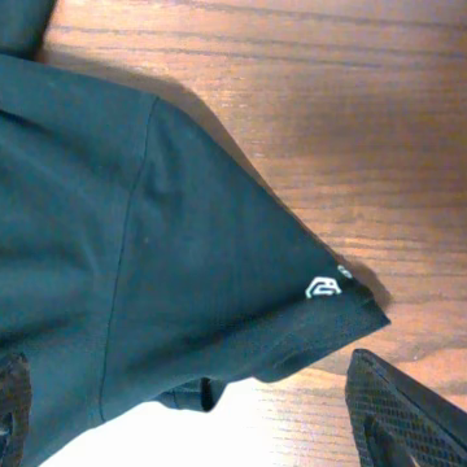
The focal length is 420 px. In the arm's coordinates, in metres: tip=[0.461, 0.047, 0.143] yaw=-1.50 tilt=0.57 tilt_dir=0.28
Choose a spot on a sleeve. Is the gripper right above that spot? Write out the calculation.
Sleeve: pixel (243, 304)
Where the gripper would land: (221, 327)
Offset right in the picture ≈ 0.012 m
Offset up in the picture ≈ 0.012 m
Picture right, in the arm's axes = (cos(yaw), sin(yaw)) = (cos(-1.50), sin(-1.50)) = (0.071, -0.997)
Picture up, in the arm's axes = (-sin(yaw), cos(yaw)) = (0.997, 0.071)
Move = offset right × picture right + offset up × picture up = 0.012 × (0.071, -0.997) + 0.012 × (0.997, 0.071) = (0.013, -0.011) m
Target = tip + move = (0.461, 0.047) + (0.013, -0.011) = (0.474, 0.036) m
Distance to move = √(0.013² + (-0.011)²) = 0.017 m
Lined up (within 0.02 m)? 0.017 < 0.02, so yes
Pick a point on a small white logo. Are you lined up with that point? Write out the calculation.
Small white logo: pixel (323, 286)
Where the gripper would land: (221, 327)
Offset right in the picture ≈ 0.057 m
Offset up in the picture ≈ 0.023 m
Picture right, in the arm's axes = (cos(yaw), sin(yaw)) = (cos(-1.50), sin(-1.50)) = (0.071, -0.997)
Picture up, in the arm's axes = (-sin(yaw), cos(yaw)) = (0.997, 0.071)
Move = offset right × picture right + offset up × picture up = 0.057 × (0.071, -0.997) + 0.023 × (0.997, 0.071) = (0.027, -0.055) m
Target = tip + move = (0.461, 0.047) + (0.027, -0.055) = (0.488, -0.008) m
Distance to move = √(0.027² + (-0.055)²) = 0.061 m
Lined up (within 0.02 m)? 0.061 ≥ 0.02, so no
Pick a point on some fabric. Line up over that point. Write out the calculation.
Fabric: pixel (17, 213)
Where the gripper would land: (221, 327)
Offset right in the picture ≈ -0.129 m
Offset up in the picture ≈ 0.067 m
Picture right, in the arm's axes = (cos(yaw), sin(yaw)) = (cos(-1.50), sin(-1.50)) = (0.071, -0.997)
Picture up, in the arm's axes = (-sin(yaw), cos(yaw)) = (0.997, 0.071)
Move = offset right × picture right + offset up × picture up = -0.129 × (0.071, -0.997) + 0.067 × (0.997, 0.071) = (0.058, 0.133) m
Target = tip + move = (0.461, 0.047) + (0.058, 0.133) = (0.519, 0.180) m
Distance to move = √(0.058² + 0.133²) = 0.145 m
Already lined up (within 0.02 m)? 0.145 ≥ 0.02, so no
